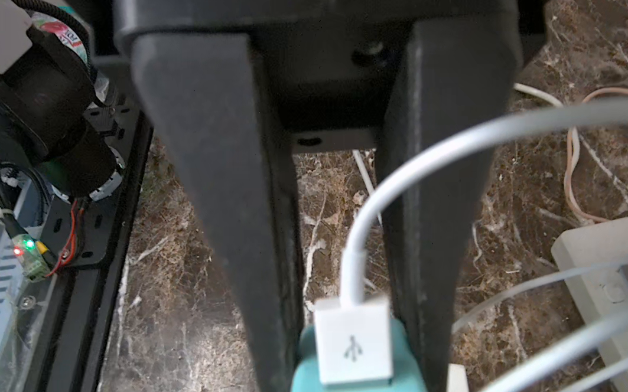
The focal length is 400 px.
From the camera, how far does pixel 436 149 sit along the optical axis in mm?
70

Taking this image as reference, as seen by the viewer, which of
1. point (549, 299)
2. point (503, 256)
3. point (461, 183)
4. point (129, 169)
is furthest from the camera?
point (129, 169)

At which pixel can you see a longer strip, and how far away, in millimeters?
(595, 248), 311 millimeters

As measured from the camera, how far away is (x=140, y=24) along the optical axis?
0.238ft

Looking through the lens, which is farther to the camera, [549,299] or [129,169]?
[129,169]

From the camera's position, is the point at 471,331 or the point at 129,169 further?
the point at 129,169

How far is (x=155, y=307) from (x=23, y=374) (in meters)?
0.11

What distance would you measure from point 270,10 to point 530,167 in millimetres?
407

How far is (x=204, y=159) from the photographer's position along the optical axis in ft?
0.24

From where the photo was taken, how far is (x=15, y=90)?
34.1cm

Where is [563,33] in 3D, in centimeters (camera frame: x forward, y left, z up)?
(51.6, -33.1, 19.9)

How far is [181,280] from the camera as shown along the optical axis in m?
0.38

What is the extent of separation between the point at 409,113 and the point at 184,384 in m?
0.33

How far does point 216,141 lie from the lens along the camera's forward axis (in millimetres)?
73

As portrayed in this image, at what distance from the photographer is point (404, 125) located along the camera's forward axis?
0.254 feet

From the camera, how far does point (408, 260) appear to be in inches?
2.93

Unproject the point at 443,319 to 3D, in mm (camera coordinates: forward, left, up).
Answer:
(73, -26, -23)
